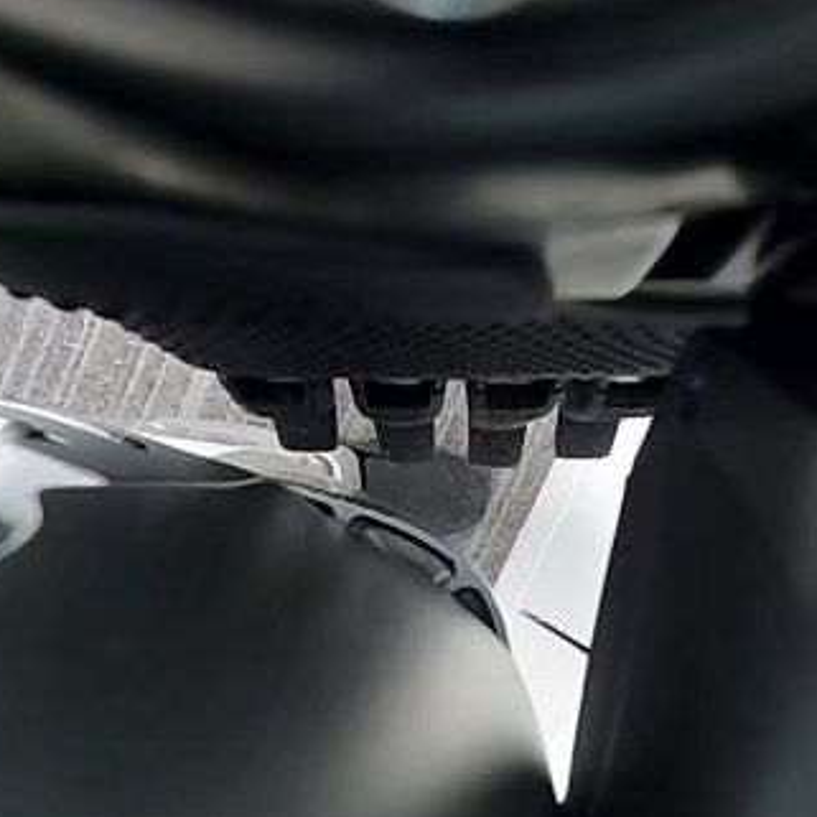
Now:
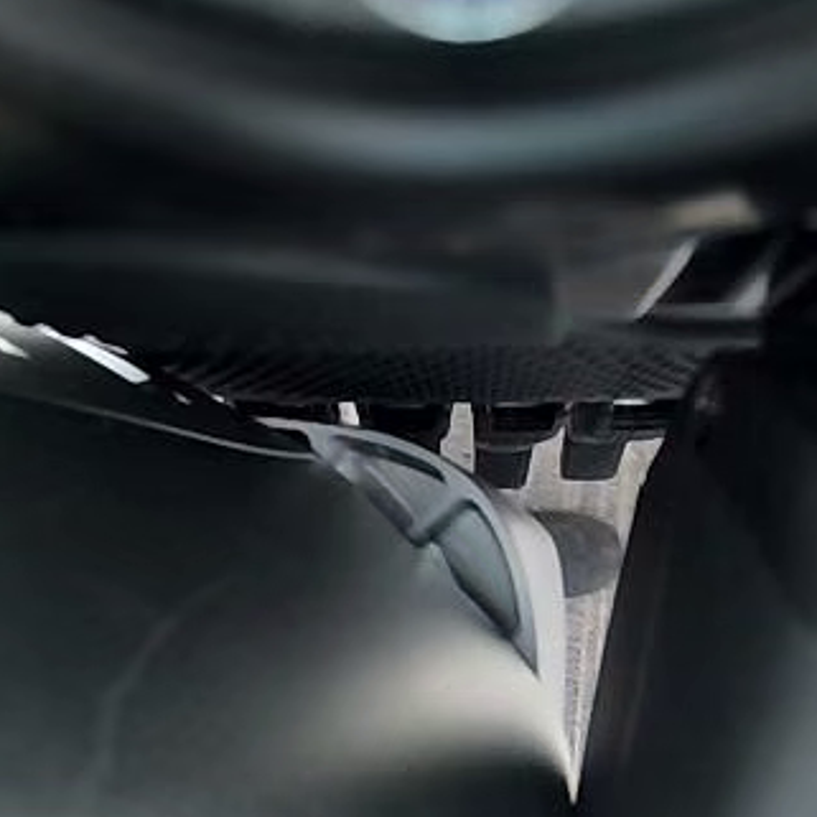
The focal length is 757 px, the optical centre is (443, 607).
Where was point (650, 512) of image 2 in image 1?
on the gripper
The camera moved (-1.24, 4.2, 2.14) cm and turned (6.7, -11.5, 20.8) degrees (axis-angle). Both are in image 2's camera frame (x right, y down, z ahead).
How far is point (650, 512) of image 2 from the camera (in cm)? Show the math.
In image 1: it moves with the camera, so can't triangulate
Estimated depth ~ 6.7 cm
